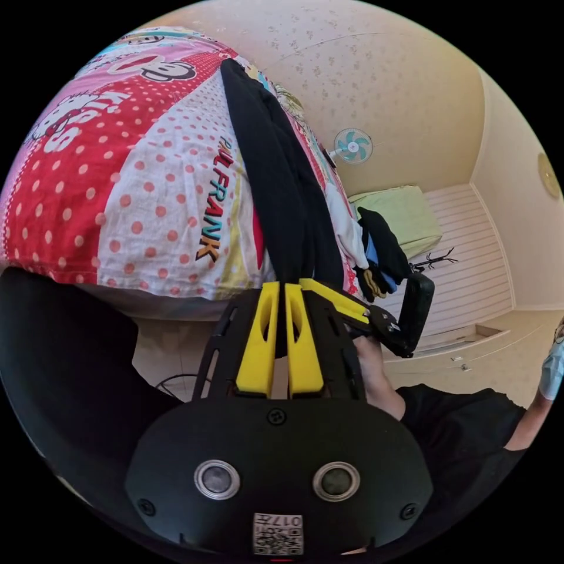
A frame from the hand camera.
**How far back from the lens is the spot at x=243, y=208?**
6.7 inches

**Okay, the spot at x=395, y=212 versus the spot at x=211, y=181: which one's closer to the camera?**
the spot at x=211, y=181

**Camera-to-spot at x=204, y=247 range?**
5.3 inches

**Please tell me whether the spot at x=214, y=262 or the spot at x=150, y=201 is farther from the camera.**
the spot at x=214, y=262

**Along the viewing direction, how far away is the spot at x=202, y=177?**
4.8 inches

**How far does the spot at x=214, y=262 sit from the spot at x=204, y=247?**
0.7 inches

